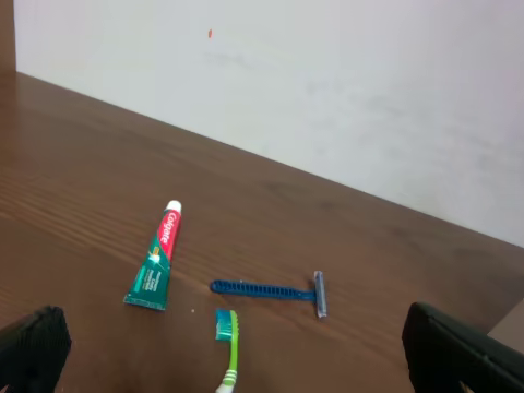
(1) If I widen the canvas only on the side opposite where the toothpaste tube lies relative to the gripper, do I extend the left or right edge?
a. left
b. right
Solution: b
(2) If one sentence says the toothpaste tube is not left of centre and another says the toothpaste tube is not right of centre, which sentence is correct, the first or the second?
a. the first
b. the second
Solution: b
